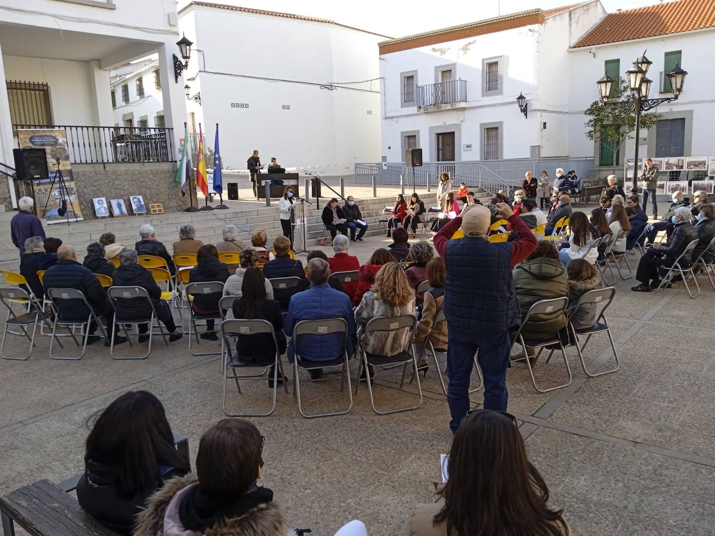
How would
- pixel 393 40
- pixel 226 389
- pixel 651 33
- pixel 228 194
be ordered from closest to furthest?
1. pixel 226 389
2. pixel 228 194
3. pixel 651 33
4. pixel 393 40

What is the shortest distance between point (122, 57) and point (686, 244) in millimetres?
13282

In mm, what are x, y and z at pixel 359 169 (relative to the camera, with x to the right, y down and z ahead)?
(86, -4626, 26422)

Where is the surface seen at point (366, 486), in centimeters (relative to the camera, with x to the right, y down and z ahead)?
(5, 120, 308)

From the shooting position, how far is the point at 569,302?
15.7ft

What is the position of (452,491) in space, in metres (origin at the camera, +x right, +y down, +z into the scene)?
(0.27, 0.62, 1.57)

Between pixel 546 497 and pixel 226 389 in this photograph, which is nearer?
pixel 546 497

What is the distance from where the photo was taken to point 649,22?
22875mm

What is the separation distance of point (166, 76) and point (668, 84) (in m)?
18.7

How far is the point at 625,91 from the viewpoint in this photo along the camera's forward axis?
21844mm

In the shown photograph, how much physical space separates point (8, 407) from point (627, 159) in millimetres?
18472

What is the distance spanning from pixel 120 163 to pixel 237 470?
12.7 metres

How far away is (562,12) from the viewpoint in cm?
2280

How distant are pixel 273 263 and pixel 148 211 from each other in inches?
352

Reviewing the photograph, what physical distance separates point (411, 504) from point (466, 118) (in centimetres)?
2350

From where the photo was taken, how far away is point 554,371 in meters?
4.78

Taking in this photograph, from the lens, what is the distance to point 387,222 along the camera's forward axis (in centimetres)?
1371

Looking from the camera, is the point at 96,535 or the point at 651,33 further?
the point at 651,33

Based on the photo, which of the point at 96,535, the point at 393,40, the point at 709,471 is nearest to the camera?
the point at 96,535

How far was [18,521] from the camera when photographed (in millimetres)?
2223

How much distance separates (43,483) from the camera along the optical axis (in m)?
2.42

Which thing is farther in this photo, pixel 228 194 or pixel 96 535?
pixel 228 194

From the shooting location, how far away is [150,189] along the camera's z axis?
43.9ft
